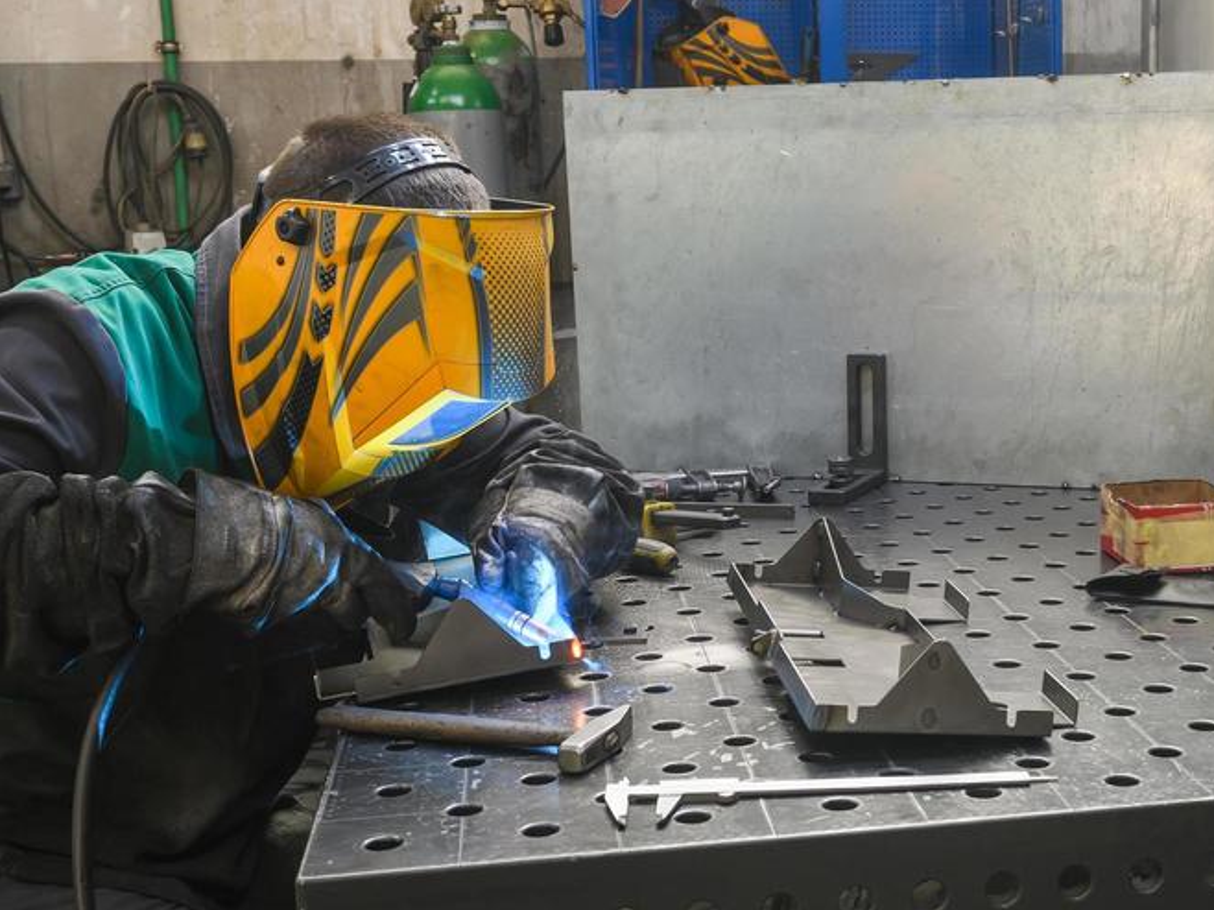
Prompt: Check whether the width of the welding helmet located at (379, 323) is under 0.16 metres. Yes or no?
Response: no

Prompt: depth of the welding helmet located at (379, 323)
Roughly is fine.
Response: approx. 1.6 metres

